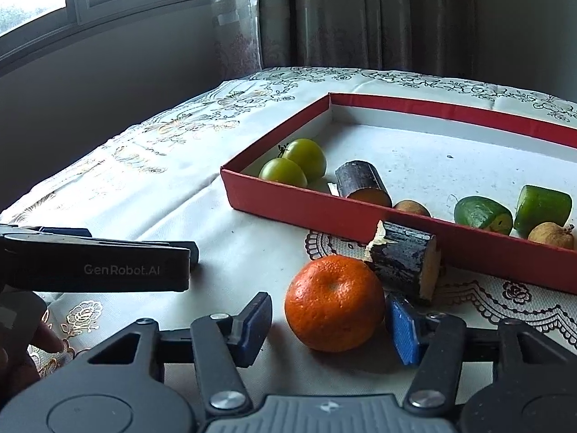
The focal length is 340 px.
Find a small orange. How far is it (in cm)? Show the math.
Location: (335, 300)
Edge pixels: (299, 340), (370, 269)
Apparent span = √((370 - 299)² + (340 - 269)²) = 100 px
Real span ≈ 4.4 cm
Distance from the camera = focal length × real span / apparent span = 340 × 4.4 / 100 = 15.0 cm
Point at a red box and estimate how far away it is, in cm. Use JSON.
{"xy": [466, 130], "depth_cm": 31.4}
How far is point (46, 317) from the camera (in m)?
0.163
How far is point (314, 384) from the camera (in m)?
0.138
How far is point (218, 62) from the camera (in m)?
0.802
